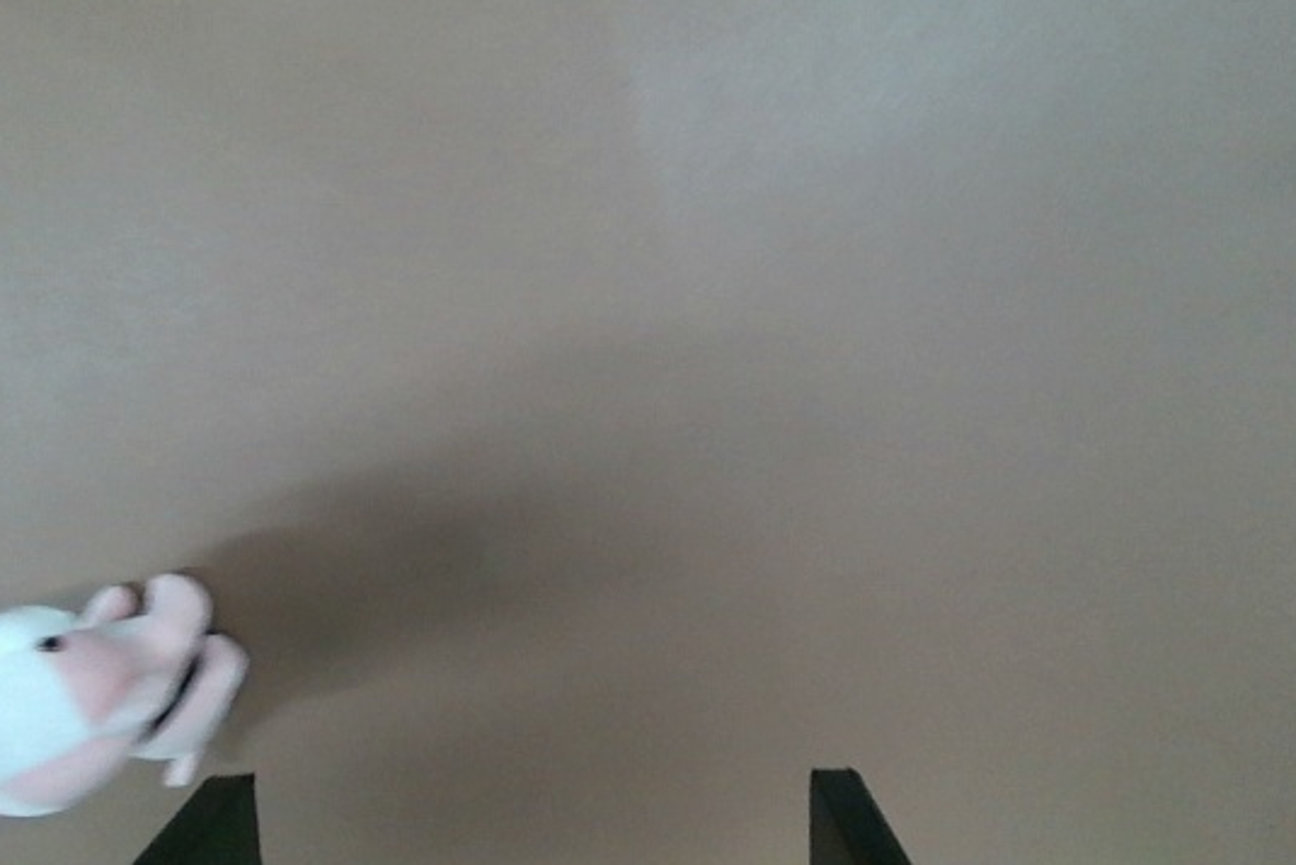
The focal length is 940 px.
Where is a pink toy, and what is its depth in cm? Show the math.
Location: (49, 696)
Endpoints: (51, 608), (101, 783)
Size in pixels = sqrt((101 - 51)^2 + (783 - 608)^2) = 182 px
Real size: about 10.3 cm
Distance = focal length * real size / size in pixels = 940 * 10.3 / 182 = 53.2 cm
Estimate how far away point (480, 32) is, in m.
0.536
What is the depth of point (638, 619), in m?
0.614
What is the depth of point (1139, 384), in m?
0.542
